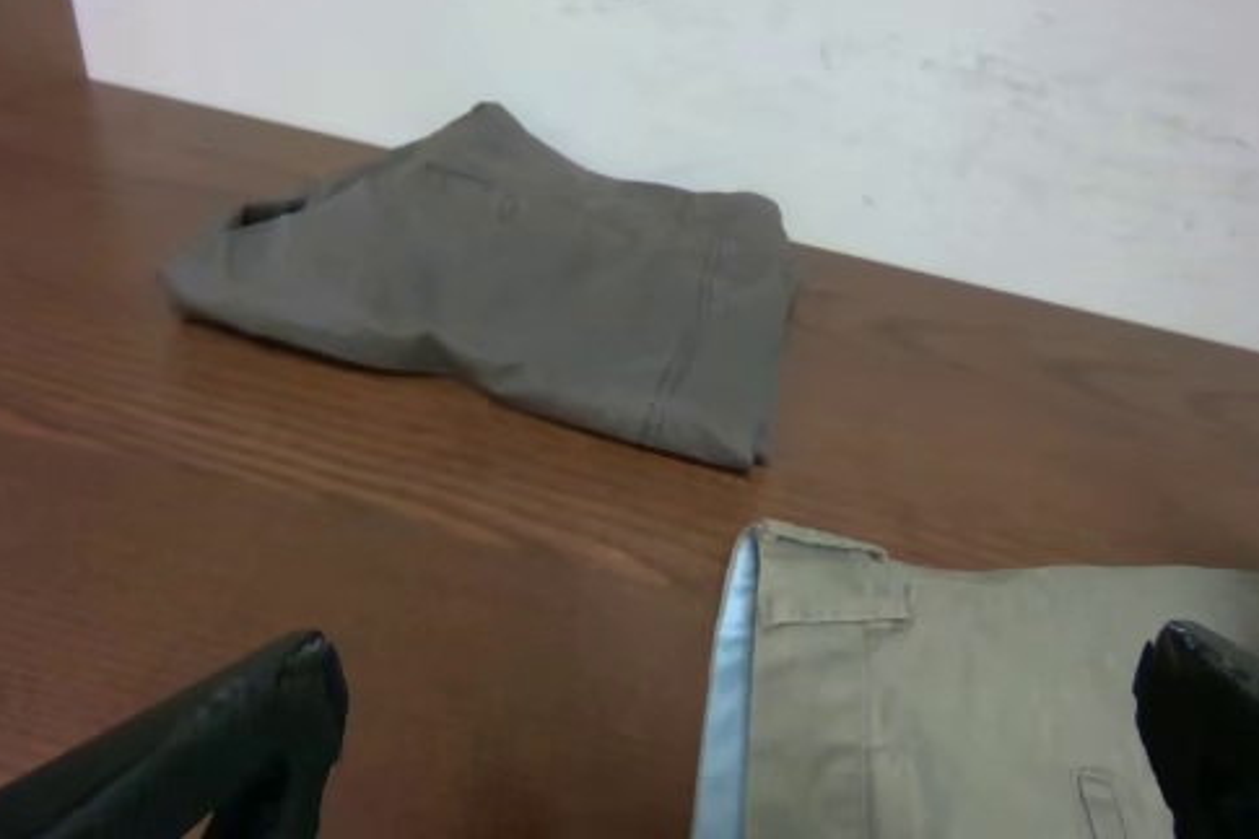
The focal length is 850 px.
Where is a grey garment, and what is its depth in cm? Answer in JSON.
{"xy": [486, 266], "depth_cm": 41.2}
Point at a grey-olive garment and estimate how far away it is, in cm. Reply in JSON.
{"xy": [925, 700], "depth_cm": 28.7}
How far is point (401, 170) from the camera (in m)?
0.452
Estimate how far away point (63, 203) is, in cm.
45.9
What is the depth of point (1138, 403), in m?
0.508
